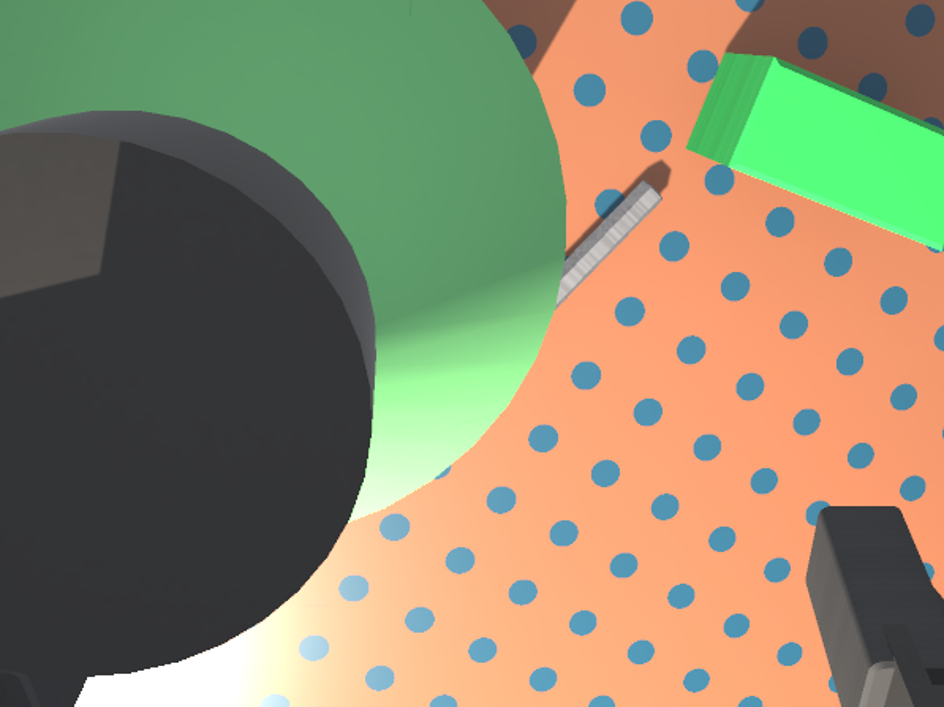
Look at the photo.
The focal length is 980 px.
Which of the driver bit and the bottle is closer to the fingertips of the robot arm? Tell me briefly. The bottle.
Which of the block and the surface at column 483, row 665 is closer to the fingertips of the robot arm? Tell me briefly. The block.
Does the robot need to move its hand up or down, as its camera sees things, to point at the surface at column 476, row 647? Answer in a sentence. Camera frame says down.
Determine if the end effector, advanced 200 millimetres along its pointing direction, would still be short of the surface at column 476, row 647. True or false? false
